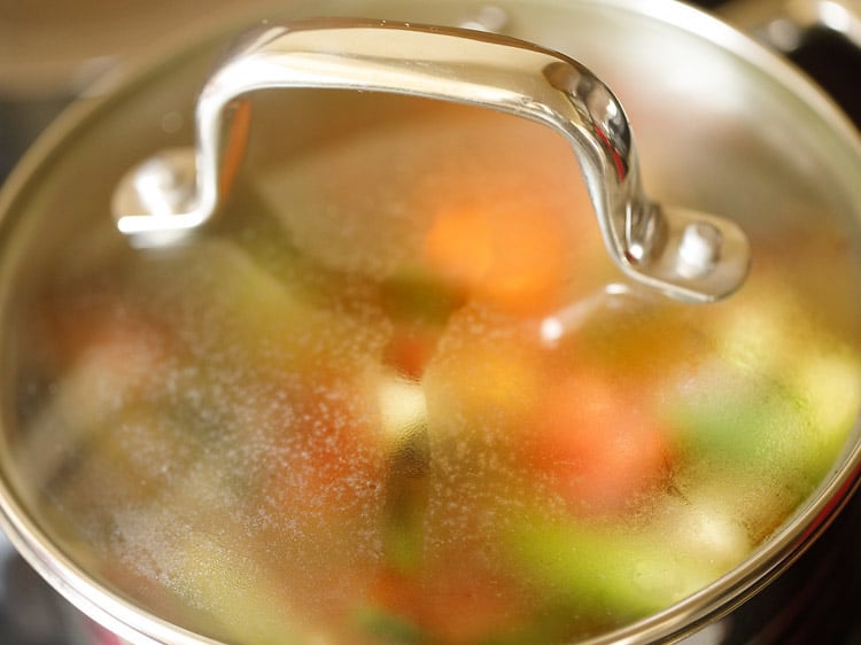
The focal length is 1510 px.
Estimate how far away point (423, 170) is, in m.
0.272
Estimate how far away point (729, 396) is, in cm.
23.9
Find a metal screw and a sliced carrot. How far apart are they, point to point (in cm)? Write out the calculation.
Metal screw: pixel (699, 249), depth ≈ 25.0 cm
Sliced carrot: pixel (502, 254), depth ≈ 25.8 cm
Offset across the image ≈ 3.2 cm
Depth offset = 25.8 − 25.0 = 0.8 cm
Straight-line distance = √(offset across the image² + depth offset²) = √(3.2² + 0.8²) = 3.3 cm
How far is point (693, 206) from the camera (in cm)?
26.4
